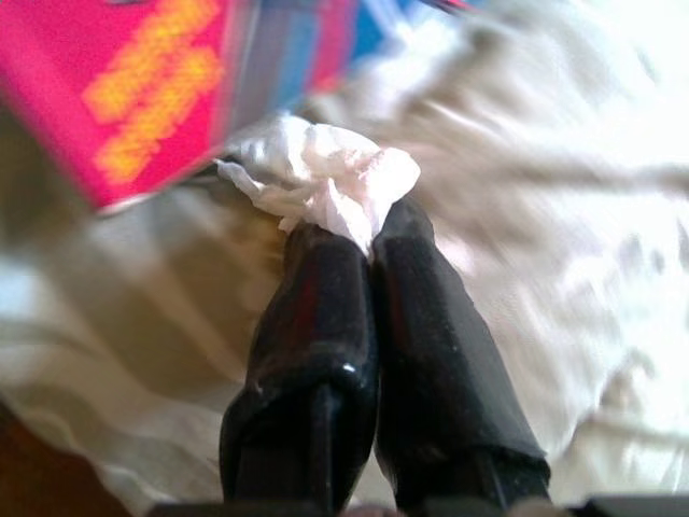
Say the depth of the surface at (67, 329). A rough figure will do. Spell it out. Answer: One hundred one millimetres.
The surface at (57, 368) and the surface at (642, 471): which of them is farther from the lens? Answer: The surface at (642, 471).
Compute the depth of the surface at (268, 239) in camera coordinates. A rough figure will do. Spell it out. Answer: Ninety-six millimetres.
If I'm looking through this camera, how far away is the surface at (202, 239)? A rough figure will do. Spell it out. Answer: Ninety-seven millimetres.
